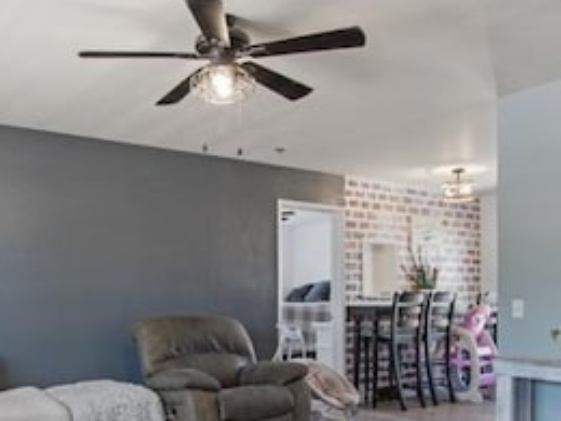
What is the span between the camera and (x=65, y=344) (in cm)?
477

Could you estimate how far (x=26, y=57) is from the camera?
11.3 feet

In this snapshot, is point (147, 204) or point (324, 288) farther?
point (324, 288)

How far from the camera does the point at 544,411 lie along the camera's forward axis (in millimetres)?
3924

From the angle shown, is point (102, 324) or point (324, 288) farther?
point (324, 288)

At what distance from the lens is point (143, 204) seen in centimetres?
538

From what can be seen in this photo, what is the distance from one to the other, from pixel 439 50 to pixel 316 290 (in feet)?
12.2

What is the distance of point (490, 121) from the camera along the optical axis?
502cm

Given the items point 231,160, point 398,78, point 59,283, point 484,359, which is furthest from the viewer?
point 484,359

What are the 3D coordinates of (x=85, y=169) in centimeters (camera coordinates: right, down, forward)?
(-162, -32, 506)

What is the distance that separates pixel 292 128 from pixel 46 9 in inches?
97.2

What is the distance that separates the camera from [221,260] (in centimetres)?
584

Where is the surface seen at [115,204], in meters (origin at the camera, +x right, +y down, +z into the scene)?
(-1.41, -0.04, 5.20)

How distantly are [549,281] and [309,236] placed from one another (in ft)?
13.2

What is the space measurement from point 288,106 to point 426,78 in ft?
3.09

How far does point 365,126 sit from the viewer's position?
199 inches

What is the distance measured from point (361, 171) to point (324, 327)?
1.70 m

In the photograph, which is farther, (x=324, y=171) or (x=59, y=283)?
(x=324, y=171)

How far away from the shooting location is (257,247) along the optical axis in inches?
241

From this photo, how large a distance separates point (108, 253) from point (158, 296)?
60cm

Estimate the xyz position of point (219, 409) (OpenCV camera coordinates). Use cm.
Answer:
(-42, 134, 401)

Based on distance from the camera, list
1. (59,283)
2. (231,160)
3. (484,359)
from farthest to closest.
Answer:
(484,359) → (231,160) → (59,283)

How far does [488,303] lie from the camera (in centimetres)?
776
